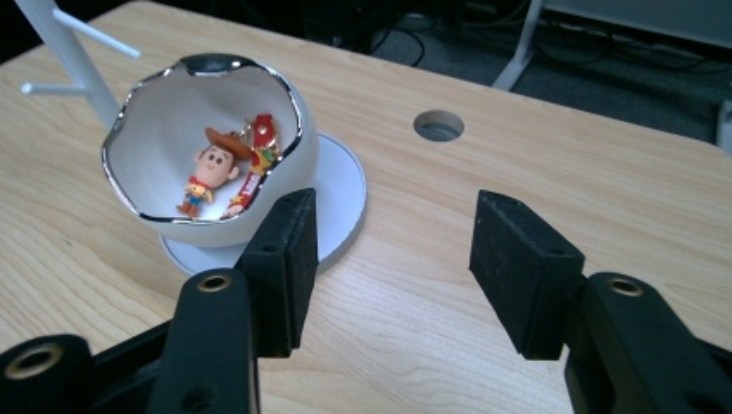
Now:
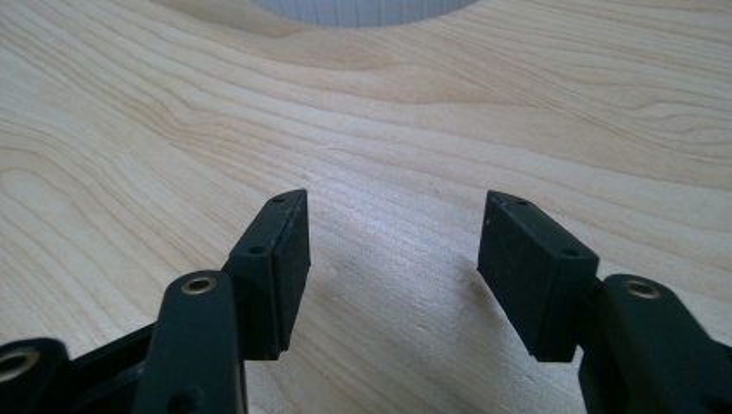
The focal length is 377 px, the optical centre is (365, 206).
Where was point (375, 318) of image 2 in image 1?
out of view
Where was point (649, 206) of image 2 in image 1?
out of view
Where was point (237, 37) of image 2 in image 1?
[162, 303]
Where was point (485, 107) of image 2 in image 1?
[314, 374]
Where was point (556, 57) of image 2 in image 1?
[367, 327]
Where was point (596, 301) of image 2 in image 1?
on the gripper
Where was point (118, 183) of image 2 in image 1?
out of view
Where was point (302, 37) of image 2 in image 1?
hidden
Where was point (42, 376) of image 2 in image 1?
on the gripper
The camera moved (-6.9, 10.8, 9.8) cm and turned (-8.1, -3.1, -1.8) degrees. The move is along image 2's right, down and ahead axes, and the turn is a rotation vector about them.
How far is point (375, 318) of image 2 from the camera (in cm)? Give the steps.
Match in image 1: out of view, so can't triangulate
Depth ≈ 10.9 cm
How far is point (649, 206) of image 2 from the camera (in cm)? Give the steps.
Match in image 1: out of view, so can't triangulate
Depth ≈ 12.1 cm
